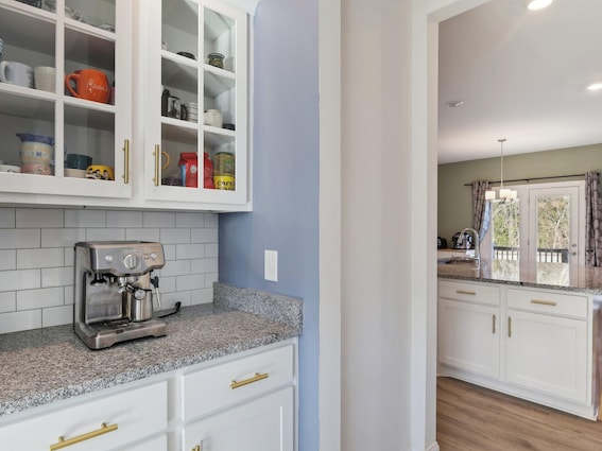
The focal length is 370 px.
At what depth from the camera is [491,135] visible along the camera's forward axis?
208 inches

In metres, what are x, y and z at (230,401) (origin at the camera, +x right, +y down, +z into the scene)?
(-0.23, 0.56, 1.18)

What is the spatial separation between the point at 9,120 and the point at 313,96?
0.96m

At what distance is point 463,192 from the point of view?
24.6 feet

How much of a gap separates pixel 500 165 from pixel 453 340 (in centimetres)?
508

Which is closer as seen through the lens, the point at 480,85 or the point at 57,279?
the point at 57,279

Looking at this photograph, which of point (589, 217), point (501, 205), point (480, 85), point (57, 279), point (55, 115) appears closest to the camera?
point (55, 115)

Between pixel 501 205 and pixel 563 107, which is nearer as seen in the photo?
pixel 563 107

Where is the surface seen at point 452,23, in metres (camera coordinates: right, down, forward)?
(0.95, -1.26, 2.37)

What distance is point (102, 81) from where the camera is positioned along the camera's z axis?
1.22 meters

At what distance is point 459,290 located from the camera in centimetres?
297

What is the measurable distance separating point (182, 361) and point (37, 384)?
0.35 m

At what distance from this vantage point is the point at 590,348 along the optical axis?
2.41 metres

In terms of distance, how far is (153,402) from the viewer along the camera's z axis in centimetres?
101

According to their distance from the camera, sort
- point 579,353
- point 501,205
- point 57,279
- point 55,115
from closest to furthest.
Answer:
point 55,115
point 57,279
point 579,353
point 501,205

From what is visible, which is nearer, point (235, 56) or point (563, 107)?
point (235, 56)

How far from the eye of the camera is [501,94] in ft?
12.0

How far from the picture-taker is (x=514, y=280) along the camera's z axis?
8.77ft

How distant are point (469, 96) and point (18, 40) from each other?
12.0 ft

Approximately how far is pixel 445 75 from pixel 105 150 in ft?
9.52

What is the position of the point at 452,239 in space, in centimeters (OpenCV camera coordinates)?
(302, 28, 754)

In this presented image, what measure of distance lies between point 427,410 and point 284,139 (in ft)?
4.81

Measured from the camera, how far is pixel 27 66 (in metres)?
1.09
